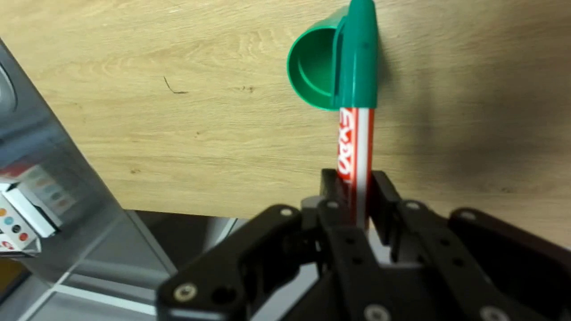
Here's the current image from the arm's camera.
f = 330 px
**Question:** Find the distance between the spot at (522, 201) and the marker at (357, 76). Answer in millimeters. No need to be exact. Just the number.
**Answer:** 368

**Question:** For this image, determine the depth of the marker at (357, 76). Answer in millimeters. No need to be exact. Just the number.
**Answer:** 152

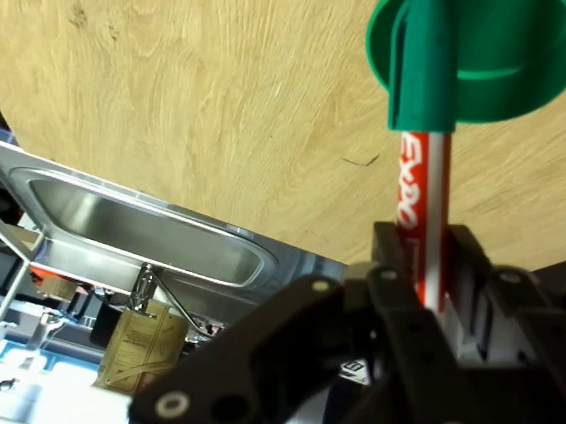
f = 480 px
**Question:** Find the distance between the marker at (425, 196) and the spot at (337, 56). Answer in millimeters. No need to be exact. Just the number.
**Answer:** 208

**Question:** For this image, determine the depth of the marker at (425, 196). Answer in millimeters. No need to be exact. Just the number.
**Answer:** 155

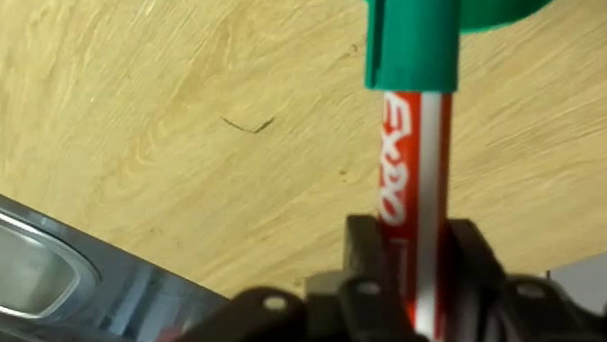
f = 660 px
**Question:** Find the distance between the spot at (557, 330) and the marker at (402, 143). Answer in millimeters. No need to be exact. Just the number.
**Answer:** 59

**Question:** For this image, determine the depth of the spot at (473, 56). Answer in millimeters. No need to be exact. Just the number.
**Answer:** 371

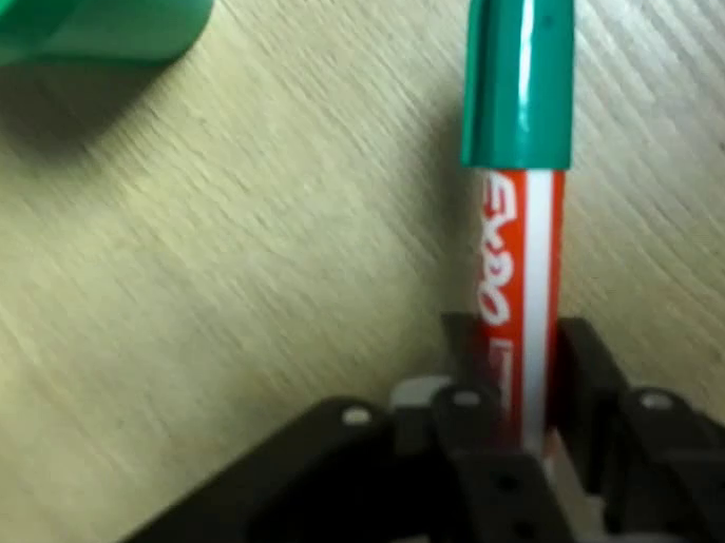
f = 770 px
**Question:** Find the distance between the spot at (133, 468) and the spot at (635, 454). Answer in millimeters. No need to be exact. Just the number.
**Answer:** 214

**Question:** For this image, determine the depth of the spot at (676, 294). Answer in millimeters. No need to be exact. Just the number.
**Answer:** 241

